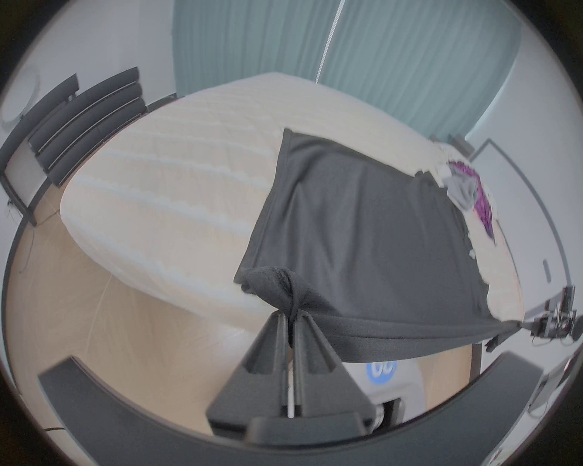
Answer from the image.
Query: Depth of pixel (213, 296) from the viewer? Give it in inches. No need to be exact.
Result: That's 6 in.
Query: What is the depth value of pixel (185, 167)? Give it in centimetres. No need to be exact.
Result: I'd estimate 20 cm.
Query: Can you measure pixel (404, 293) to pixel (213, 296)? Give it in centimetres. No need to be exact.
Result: Best guess: 24 cm.
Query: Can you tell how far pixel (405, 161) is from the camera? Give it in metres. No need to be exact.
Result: Maybe 0.43 m.
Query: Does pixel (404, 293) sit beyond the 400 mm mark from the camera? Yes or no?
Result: No.
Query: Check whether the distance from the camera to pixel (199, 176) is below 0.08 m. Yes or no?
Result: No.
